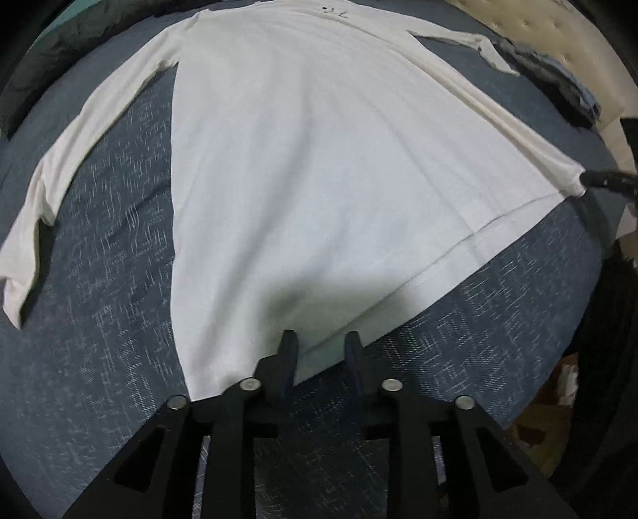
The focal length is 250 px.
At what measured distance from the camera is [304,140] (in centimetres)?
16.3

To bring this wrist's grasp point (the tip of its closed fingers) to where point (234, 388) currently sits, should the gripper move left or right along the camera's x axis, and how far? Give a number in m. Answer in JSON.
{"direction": "left", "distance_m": 0.029}

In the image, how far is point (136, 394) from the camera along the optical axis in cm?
11.1

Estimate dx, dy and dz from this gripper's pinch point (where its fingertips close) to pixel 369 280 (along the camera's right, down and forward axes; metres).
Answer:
(0.030, -0.029, 0.010)

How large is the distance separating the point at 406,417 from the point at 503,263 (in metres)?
0.160

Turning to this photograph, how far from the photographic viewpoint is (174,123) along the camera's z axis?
15.9 centimetres

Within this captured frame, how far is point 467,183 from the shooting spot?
16.8cm

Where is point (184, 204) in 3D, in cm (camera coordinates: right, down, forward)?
(-8.9, -4.5, 14.3)

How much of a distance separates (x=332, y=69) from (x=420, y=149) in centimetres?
13.3

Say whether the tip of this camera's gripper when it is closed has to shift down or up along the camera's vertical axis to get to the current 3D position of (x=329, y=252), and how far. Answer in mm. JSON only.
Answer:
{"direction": "up", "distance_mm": 46}

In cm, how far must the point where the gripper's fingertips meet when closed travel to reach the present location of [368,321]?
3.0

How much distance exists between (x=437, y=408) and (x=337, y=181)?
0.463 ft

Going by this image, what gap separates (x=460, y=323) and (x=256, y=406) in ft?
0.442

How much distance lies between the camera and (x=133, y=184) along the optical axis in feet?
0.494

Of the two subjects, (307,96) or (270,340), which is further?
(307,96)

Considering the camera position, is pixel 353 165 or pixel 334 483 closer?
pixel 334 483

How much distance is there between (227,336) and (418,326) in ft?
0.368

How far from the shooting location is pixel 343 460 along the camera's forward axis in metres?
0.113

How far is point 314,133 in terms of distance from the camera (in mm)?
166

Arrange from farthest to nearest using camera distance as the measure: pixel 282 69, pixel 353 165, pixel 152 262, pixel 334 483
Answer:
pixel 282 69 > pixel 353 165 > pixel 152 262 > pixel 334 483

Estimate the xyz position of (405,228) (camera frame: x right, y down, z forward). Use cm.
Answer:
(5.6, -2.7, 15.1)

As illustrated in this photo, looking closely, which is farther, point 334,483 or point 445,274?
point 445,274

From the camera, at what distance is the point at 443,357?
134 millimetres

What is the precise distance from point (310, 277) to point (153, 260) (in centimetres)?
10.6

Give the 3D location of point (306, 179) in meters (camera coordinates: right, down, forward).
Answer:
(-0.008, -0.060, 0.154)

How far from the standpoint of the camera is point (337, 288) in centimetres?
13.8

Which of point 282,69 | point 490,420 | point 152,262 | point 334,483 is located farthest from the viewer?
point 282,69
